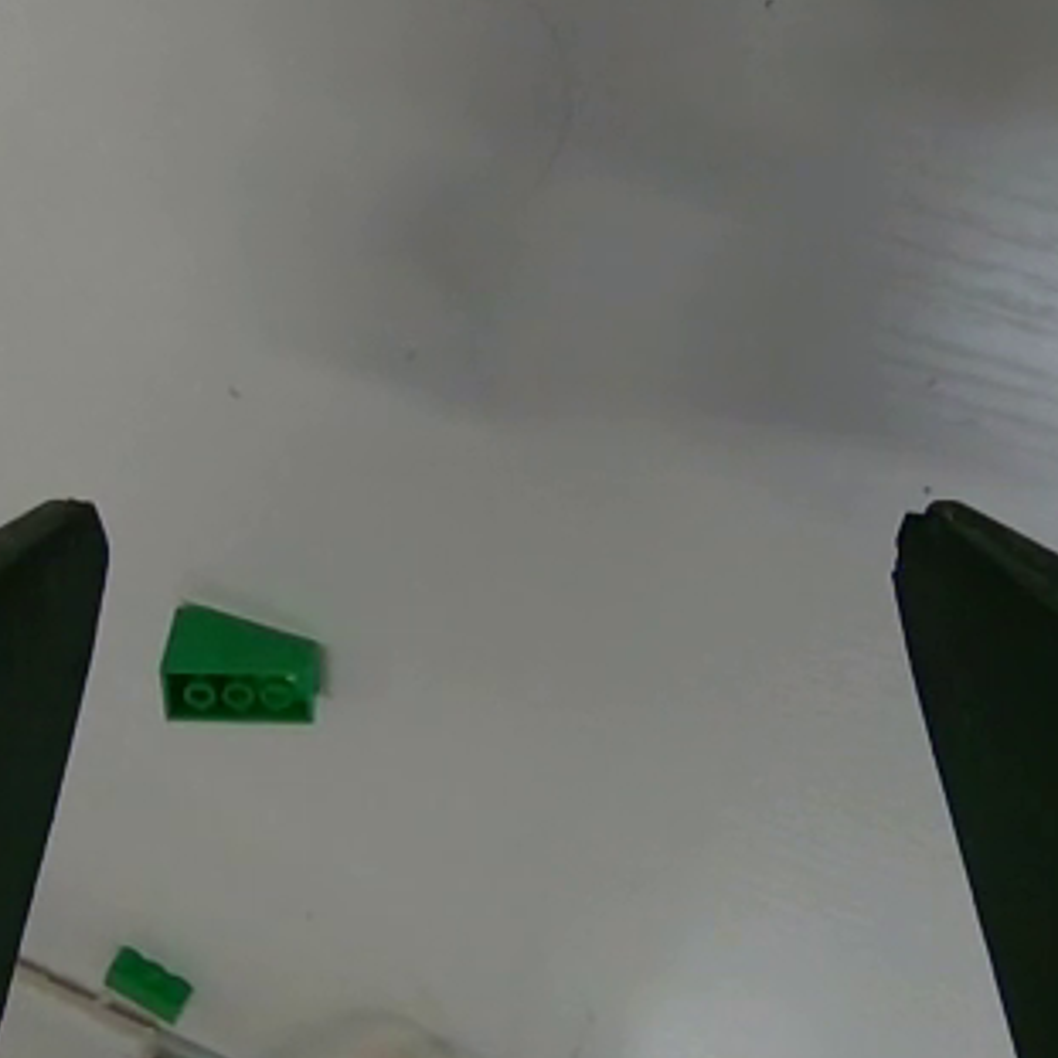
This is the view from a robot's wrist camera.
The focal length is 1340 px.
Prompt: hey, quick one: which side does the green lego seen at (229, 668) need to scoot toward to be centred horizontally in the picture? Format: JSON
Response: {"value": "right"}

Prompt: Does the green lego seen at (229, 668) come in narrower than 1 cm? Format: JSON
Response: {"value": false}

